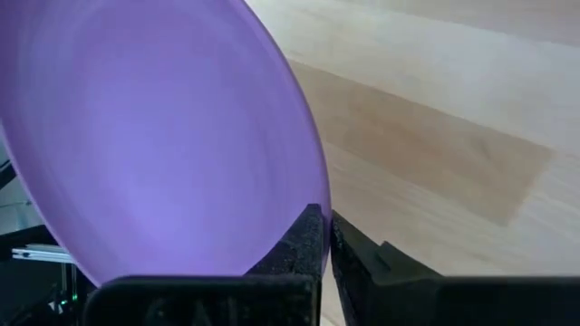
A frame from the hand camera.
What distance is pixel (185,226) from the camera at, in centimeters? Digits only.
16.2
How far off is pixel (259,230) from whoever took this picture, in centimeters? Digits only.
13.7
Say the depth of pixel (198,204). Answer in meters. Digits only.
0.153
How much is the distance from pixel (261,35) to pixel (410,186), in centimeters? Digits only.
14.2
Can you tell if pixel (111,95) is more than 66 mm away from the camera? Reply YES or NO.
YES
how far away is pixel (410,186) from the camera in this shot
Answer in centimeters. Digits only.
19.2
